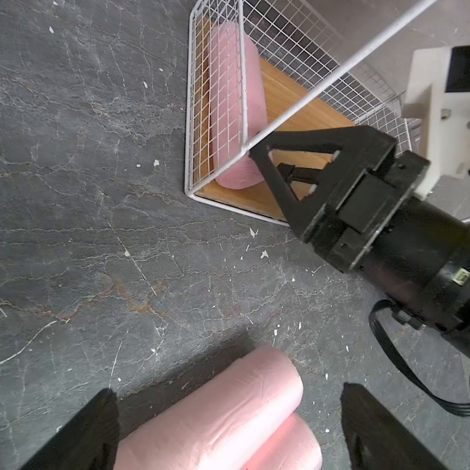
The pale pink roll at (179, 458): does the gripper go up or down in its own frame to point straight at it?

down

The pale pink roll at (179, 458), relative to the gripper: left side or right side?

left

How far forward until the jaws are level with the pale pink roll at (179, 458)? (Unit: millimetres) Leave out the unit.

28

